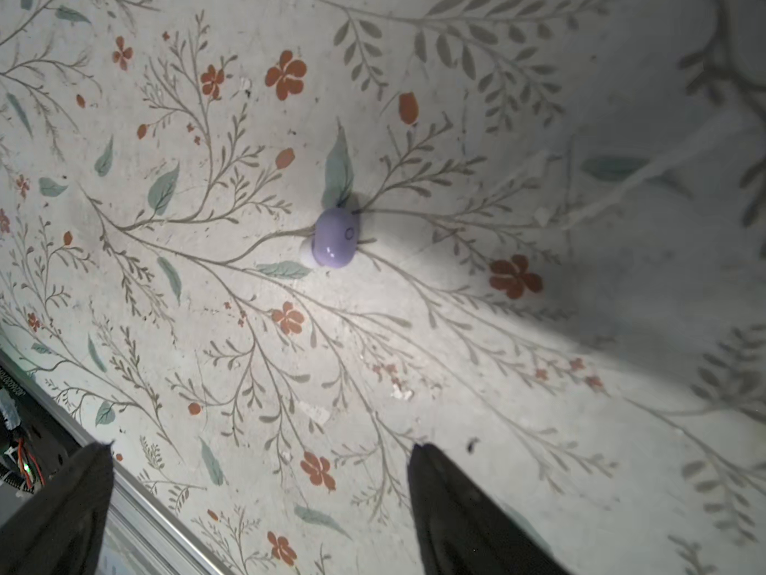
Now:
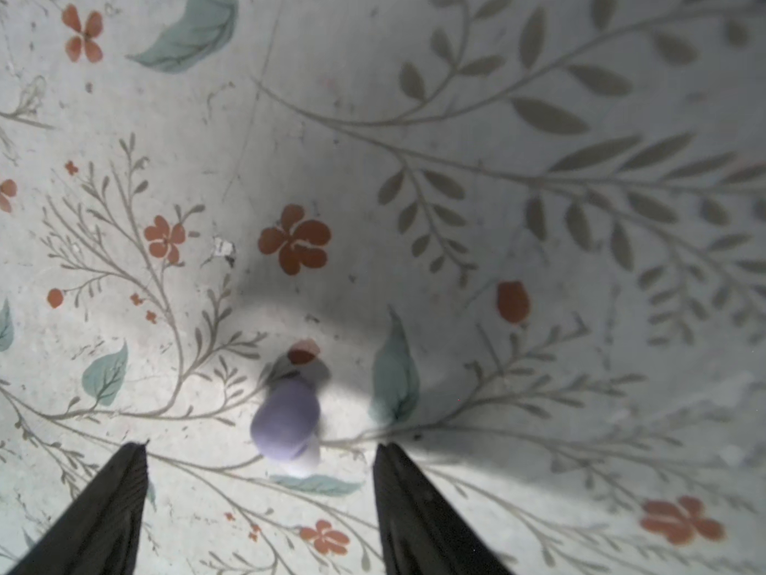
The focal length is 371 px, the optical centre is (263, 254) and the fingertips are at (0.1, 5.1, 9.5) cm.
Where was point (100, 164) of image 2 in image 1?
[182, 32]
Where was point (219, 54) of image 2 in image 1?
out of view
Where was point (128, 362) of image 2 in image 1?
[178, 177]
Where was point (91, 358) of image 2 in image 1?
[156, 176]
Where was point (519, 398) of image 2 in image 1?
[412, 182]
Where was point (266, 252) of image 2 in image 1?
[269, 85]
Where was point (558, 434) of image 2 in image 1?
[436, 209]
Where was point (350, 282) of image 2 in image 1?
[315, 102]
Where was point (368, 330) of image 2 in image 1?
[324, 137]
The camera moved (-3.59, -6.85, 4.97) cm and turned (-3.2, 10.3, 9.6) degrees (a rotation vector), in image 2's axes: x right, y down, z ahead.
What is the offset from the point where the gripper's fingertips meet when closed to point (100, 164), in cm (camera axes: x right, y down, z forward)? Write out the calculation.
Same point in image 1: (182, 32)
Lens distortion: small, but non-square pixels can throw off triangulation
Estimated depth ≈ 10.0 cm
Right of the camera ≈ -4.4 cm
Down from the camera ≈ -2.2 cm
From the fingertips = (right, down, depth) − fingertips = (-4.4, -2.2, 10.0) − (0.1, 5.1, 9.5) = (-4.5, -7.3, 0.5) cm
Would closing now pinch that exact spot? no
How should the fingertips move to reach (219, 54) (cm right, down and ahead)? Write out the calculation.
Same point in image 1: out of view, so can't triangulate
Estimated depth ≈ 8.1 cm
Right of the camera ≈ -1.0 cm
Down from the camera ≈ -4.0 cm
From the fingertips = (right, down, depth) − fingertips = (-1.0, -4.0, 8.1) − (0.1, 5.1, 9.5) = (-1.1, -9.1, -1.4) cm
Would closing now pinch that exact spot? no
